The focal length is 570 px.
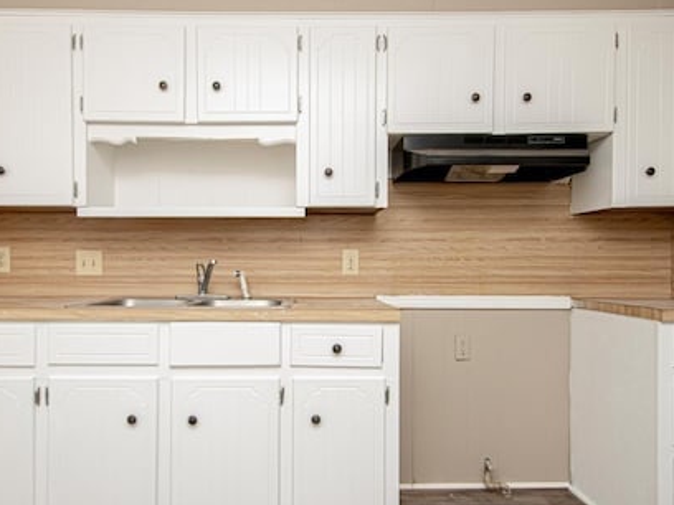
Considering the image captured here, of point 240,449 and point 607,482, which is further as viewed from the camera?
point 607,482

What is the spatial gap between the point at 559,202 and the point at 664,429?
3.60 ft

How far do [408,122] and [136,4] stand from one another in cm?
122

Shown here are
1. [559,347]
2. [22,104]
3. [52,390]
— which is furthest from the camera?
[559,347]

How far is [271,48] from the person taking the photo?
7.57 ft

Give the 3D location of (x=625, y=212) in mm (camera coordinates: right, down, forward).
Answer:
(1306, -181, 2689)

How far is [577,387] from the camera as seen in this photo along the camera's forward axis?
8.48ft

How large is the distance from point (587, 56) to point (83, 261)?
2.31 metres

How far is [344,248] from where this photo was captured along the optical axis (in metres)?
2.64

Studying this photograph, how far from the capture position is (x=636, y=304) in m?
2.19

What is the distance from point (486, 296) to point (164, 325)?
57.8 inches

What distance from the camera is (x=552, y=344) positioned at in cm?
265

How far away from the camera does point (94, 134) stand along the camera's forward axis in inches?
89.8

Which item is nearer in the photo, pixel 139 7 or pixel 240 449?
pixel 240 449

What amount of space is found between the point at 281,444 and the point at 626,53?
203 cm

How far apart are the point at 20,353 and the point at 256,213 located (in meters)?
1.01

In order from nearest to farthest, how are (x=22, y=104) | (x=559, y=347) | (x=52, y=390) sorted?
(x=52, y=390) → (x=22, y=104) → (x=559, y=347)

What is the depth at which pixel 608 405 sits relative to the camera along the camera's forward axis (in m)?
2.32

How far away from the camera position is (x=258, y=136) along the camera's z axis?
234cm

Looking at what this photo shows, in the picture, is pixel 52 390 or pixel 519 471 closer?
pixel 52 390

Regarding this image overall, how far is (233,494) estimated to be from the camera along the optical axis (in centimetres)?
192

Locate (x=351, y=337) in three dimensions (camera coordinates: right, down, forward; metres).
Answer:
(0.05, 0.29, 1.97)

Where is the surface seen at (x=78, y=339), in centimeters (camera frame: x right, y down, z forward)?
(-89, 30, 192)
